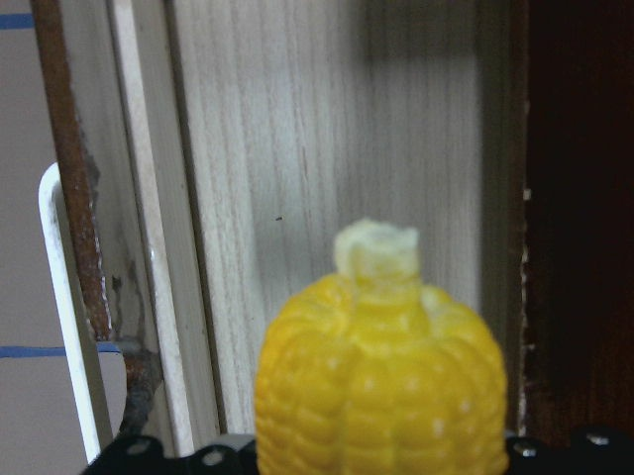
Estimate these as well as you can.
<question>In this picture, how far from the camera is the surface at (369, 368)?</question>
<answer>~11.0 cm</answer>
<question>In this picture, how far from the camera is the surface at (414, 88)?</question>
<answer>~20.8 cm</answer>
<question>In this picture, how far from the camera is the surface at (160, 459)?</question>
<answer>~11.0 cm</answer>
